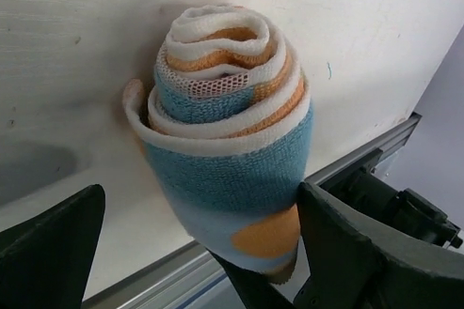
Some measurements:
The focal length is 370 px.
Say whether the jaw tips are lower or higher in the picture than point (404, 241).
higher
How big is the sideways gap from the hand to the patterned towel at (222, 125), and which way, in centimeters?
right 0.8
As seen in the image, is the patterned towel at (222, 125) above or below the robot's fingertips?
above
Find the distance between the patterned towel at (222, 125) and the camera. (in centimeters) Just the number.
11.4
